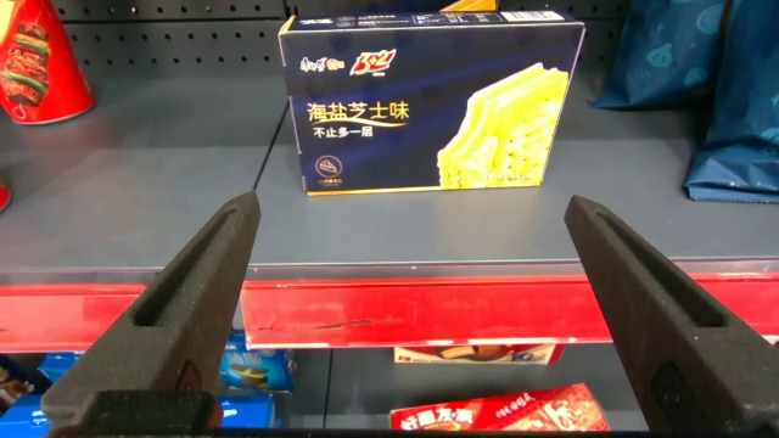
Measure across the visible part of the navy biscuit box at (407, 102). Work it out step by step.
Actual span ≈ 16.6 cm
Edge pixels: (291, 106), (563, 97)
Span in pixels = √((563 - 291)² + (106 - 97)²) = 272 px
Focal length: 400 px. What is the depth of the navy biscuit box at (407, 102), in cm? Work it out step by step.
Distance from the camera = focal length × actual span / span in pixels = 400 × 16.6 / 272 = 24.4 cm
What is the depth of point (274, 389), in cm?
58.3
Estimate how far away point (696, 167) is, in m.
0.273
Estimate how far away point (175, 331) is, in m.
0.071
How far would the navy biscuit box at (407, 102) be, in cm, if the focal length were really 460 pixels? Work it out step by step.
Distance from the camera = focal length × actual span / span in pixels = 460 × 16.6 / 272 = 28.1 cm
